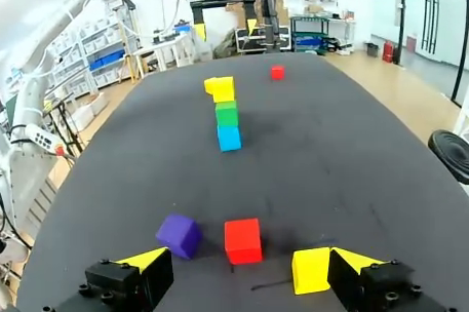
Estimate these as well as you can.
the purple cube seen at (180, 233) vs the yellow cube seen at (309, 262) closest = The yellow cube.
